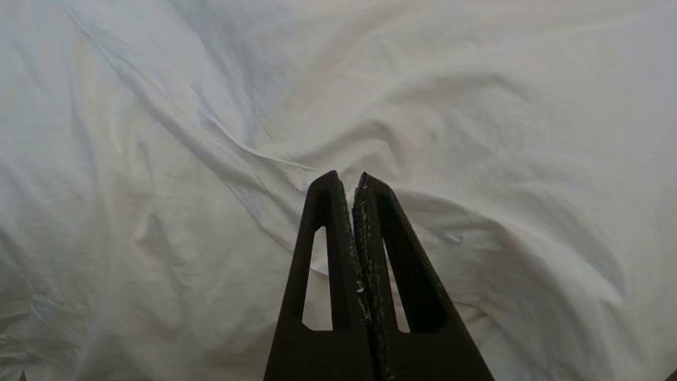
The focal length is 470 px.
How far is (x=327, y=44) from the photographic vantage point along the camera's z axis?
386 mm

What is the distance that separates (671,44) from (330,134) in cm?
26.5

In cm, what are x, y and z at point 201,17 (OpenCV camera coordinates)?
(-13.2, -16.6, 45.2)

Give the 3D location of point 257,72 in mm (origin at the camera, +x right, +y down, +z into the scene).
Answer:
(-69, -99, 397)

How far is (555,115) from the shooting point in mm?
341

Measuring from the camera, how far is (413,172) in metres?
0.364

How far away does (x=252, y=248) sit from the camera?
1.290ft

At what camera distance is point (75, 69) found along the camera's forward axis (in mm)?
441

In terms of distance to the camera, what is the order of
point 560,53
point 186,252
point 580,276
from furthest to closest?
point 186,252, point 560,53, point 580,276

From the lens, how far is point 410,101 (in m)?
0.364

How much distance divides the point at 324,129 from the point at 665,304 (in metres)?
0.267

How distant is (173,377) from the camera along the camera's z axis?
45.5 cm

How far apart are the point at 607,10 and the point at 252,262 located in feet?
1.164

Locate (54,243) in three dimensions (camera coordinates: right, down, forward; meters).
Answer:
(-0.251, 0.046, 0.403)

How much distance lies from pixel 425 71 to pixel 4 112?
379mm

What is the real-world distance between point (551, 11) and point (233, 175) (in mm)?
286

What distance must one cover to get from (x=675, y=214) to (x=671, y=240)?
1.8 cm

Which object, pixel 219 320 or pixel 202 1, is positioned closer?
pixel 219 320

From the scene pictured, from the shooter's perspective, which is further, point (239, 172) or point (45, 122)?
point (45, 122)

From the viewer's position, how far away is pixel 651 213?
322mm

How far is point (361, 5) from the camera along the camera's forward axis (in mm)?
401

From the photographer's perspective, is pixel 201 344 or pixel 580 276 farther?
pixel 201 344

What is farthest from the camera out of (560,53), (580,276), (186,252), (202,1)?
(202,1)
